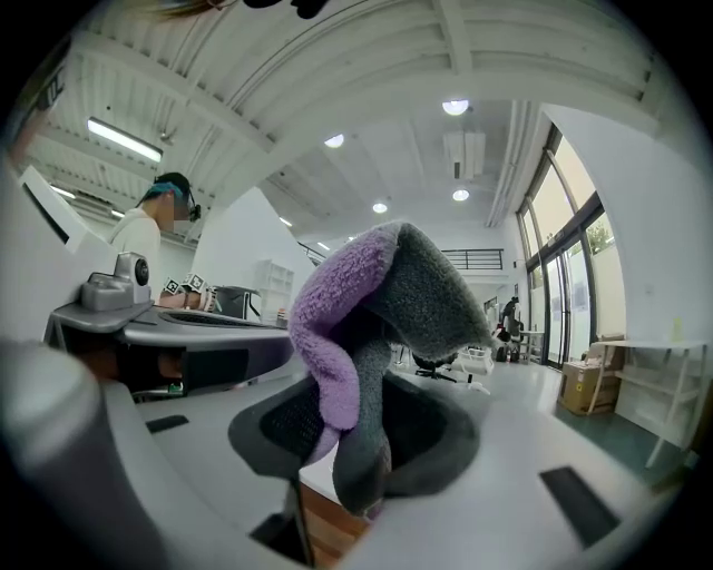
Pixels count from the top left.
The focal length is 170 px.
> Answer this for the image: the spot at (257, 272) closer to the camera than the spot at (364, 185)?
yes
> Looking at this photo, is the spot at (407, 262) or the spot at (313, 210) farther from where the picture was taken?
the spot at (313, 210)
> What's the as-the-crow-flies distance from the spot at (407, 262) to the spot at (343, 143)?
518 cm
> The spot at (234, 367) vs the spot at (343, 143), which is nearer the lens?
the spot at (234, 367)
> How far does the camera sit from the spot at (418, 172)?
403 cm
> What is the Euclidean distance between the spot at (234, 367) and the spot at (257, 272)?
399 cm
